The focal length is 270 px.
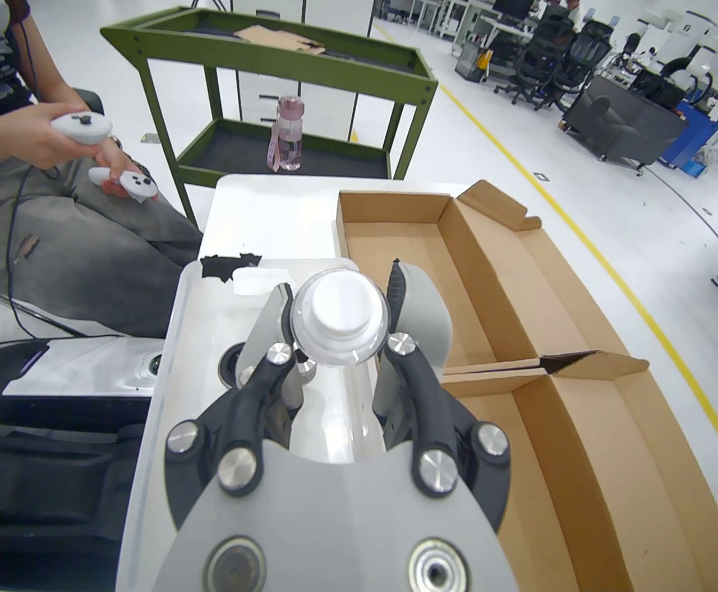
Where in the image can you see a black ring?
[229, 368]

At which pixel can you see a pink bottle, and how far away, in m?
(286, 134), 0.834 m

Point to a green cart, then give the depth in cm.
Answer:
(268, 60), 53.4 cm

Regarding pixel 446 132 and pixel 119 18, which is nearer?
pixel 446 132

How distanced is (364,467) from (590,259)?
209.1cm

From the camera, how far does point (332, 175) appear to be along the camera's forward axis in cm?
92.0

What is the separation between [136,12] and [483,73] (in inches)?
193.28

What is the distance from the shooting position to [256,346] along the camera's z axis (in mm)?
98

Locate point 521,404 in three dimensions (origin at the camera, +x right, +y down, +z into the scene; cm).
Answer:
(22.3, 15.6, 33.6)

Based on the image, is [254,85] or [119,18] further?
[119,18]

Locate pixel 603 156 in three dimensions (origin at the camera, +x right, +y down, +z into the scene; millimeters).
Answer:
(2660, -1339, 2587)

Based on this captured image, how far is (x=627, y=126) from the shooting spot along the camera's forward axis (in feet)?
7.554

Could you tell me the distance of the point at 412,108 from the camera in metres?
2.518

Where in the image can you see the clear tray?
(167, 336)

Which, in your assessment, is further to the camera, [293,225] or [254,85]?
[254,85]

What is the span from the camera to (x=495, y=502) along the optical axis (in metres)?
0.057

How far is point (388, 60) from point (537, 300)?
80.1 cm

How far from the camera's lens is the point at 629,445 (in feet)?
1.001

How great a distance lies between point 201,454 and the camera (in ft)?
0.216

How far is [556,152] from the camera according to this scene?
98.22 inches

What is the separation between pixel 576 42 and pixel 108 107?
179.40 inches
